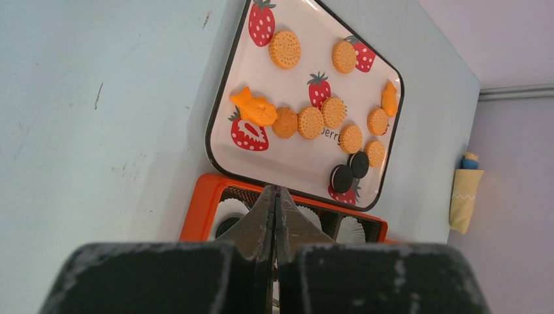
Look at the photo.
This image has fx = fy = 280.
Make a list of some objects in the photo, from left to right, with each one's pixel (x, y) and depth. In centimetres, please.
orange plastic basket: [210, 189], 29.4 cm
strawberry print tray: [238, 148], 34.6 cm
orange fish-shaped toy: [259, 111], 33.9 cm
round orange cookie: [284, 46], 36.1 cm
round orange cookie: [286, 124], 37.2 cm
round orange cookie: [310, 119], 40.0 cm
round orange cookie: [333, 110], 42.5 cm
black sandwich cookie: [342, 176], 45.2 cm
round orange cookie: [343, 56], 42.9 cm
round orange cookie: [351, 136], 45.5 cm
black sandwich cookie: [358, 162], 47.3 cm
round orange cookie: [374, 150], 49.7 cm
round orange cookie: [377, 120], 49.5 cm
orange fish-shaped toy: [389, 105], 51.0 cm
yellow cloth: [466, 182], 71.9 cm

